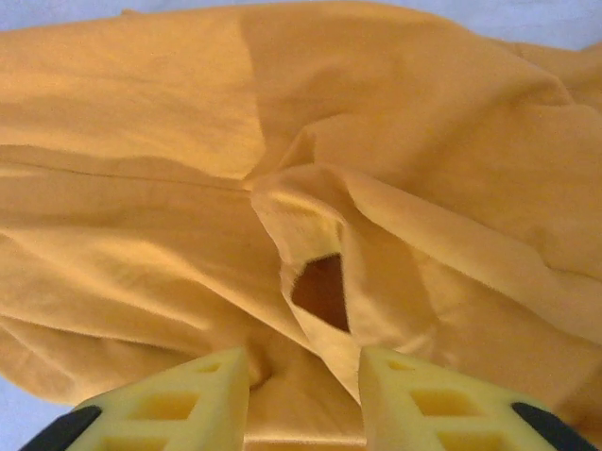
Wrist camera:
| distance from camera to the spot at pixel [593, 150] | 7.1 inches |
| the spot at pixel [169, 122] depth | 8.3 inches |
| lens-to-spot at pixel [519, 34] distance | 8.4 inches |
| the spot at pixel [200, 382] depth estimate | 2.8 inches |
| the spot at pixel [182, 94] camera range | 8.2 inches |
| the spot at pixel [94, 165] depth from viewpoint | 8.5 inches |
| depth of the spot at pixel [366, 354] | 3.3 inches |
